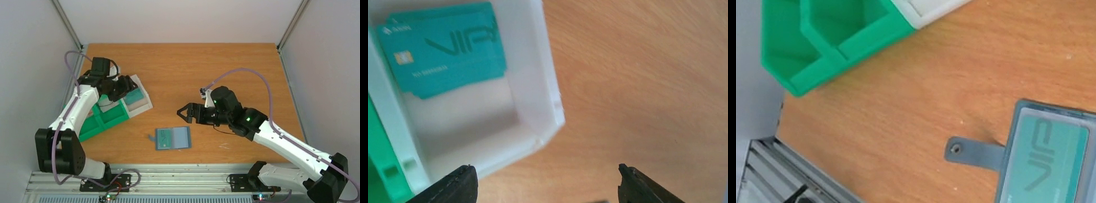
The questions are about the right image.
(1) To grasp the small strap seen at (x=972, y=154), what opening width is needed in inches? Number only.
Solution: 0.8
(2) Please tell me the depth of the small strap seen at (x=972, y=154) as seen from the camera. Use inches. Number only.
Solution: 13.3
